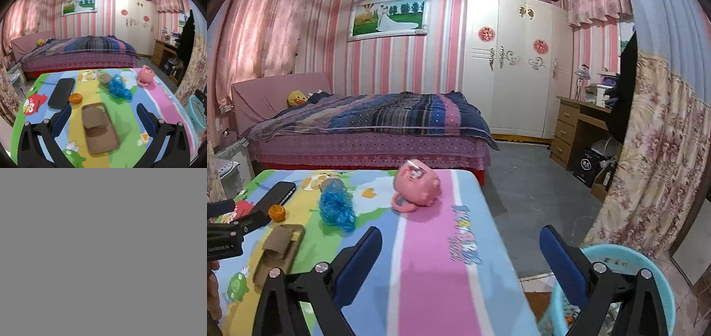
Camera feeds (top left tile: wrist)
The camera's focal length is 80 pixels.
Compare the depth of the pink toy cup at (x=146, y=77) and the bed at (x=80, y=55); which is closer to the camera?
The pink toy cup.
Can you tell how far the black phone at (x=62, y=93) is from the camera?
10.2 in.
